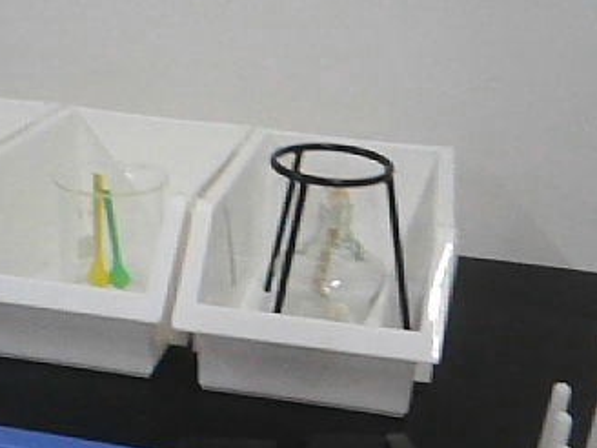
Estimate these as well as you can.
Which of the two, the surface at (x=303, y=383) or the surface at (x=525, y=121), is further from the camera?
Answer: the surface at (x=525, y=121)
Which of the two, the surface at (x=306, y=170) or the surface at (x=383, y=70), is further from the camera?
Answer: the surface at (x=383, y=70)
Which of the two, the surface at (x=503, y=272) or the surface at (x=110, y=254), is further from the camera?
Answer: the surface at (x=503, y=272)
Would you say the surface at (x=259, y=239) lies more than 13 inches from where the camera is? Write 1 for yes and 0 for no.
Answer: 1
